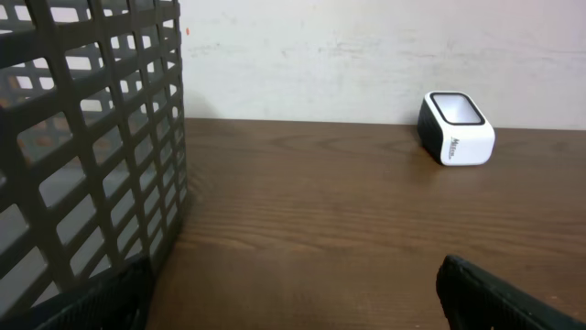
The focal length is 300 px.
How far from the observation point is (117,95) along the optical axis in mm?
168

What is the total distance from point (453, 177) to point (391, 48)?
0.816 feet

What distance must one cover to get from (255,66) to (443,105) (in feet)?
1.081

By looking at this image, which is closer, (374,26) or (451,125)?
(451,125)

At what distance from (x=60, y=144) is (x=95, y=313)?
0.094 meters

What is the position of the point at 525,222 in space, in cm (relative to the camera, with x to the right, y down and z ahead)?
(28.8, 7.1, 36.8)

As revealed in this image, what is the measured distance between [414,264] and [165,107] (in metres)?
0.279

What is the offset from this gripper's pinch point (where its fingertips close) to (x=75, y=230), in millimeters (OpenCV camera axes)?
(-114, 1, 60)

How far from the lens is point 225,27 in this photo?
1.665 feet

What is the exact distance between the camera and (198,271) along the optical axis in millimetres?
286

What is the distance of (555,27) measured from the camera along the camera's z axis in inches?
19.99

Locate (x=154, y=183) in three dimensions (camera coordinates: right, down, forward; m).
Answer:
(-0.110, 0.014, 0.233)

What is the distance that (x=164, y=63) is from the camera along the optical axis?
8.90 inches

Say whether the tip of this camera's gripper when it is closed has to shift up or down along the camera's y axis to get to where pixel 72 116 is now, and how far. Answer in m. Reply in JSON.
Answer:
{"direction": "up", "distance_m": 0.056}

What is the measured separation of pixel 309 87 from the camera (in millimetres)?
561

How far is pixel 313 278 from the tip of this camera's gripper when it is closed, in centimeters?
20.6

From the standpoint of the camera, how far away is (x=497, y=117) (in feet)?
1.948

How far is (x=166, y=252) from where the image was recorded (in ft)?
0.962

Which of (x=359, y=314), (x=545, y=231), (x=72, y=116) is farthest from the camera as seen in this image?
(x=545, y=231)

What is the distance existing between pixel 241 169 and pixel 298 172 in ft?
0.277

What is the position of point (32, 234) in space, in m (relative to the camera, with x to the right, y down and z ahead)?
(-0.106, 0.028, 0.119)

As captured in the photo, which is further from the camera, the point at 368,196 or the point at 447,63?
the point at 447,63

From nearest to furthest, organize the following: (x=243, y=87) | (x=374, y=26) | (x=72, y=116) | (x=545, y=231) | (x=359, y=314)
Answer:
1. (x=72, y=116)
2. (x=359, y=314)
3. (x=545, y=231)
4. (x=374, y=26)
5. (x=243, y=87)

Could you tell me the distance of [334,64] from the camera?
54.0 cm

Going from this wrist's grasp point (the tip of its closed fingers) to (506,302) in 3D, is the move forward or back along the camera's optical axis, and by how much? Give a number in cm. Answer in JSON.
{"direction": "back", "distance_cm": 3.1}

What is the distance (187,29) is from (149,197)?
0.382 metres

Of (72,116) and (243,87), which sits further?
(243,87)
